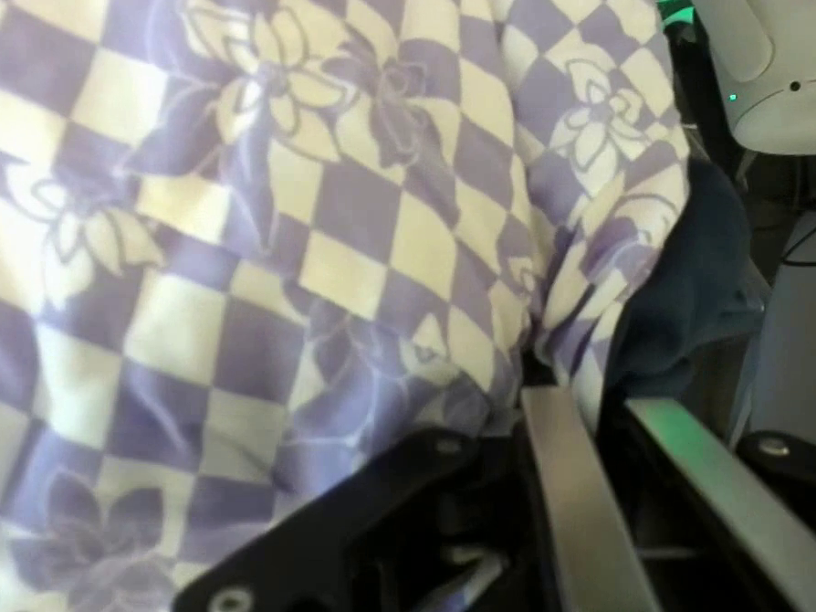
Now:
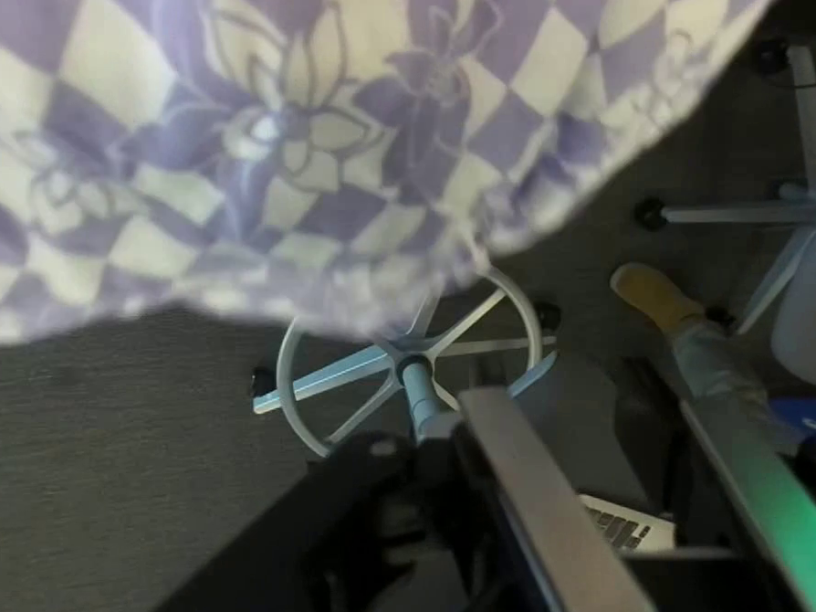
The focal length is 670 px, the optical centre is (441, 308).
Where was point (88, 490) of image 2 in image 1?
out of view
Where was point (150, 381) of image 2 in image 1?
out of view
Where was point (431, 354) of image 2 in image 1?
hidden
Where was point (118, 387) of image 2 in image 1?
out of view
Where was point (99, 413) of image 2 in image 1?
out of view
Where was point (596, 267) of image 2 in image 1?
hidden
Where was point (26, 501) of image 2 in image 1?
out of view
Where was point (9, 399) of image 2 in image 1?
out of view
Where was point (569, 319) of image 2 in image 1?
hidden
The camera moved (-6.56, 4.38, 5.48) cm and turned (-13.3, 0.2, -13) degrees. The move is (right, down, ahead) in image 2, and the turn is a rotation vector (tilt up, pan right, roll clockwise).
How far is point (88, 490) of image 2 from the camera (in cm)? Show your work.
In image 1: out of view, so can't triangulate
Depth by eye: about 156.6 cm
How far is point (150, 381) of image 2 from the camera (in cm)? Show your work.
In image 1: out of view, so can't triangulate
Depth by eye: about 146.4 cm
